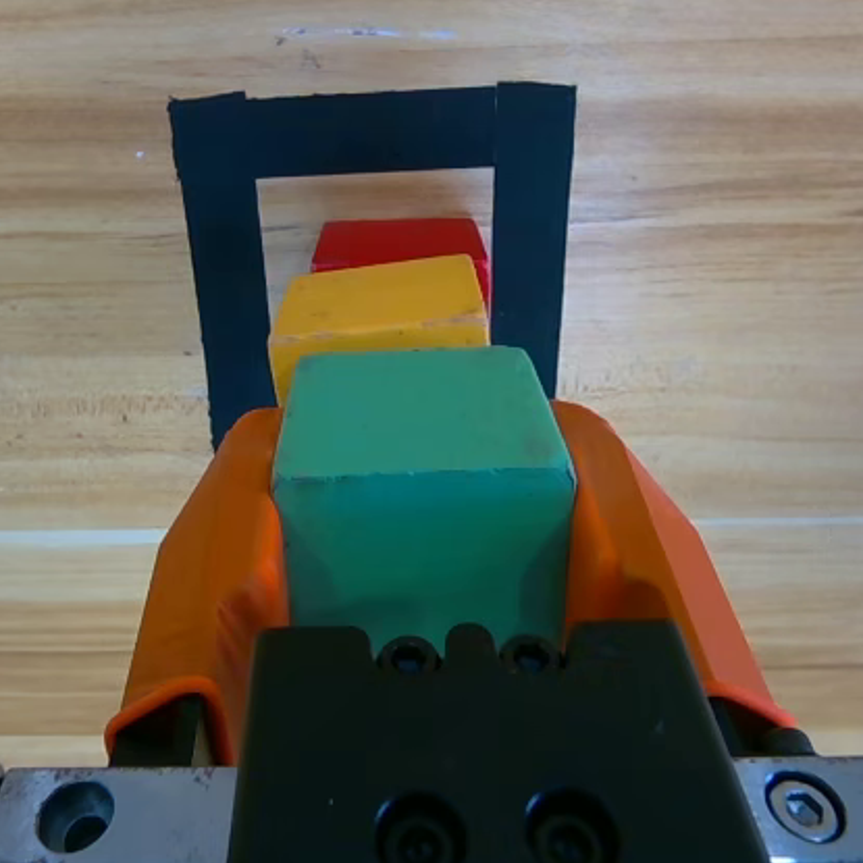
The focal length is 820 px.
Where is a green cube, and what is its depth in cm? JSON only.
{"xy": [423, 489], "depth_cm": 10.8}
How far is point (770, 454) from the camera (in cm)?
24.6
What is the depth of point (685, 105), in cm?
20.4
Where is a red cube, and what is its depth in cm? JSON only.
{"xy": [402, 240], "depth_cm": 20.6}
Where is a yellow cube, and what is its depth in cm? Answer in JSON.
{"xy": [381, 321], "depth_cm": 14.6}
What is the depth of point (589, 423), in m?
0.12
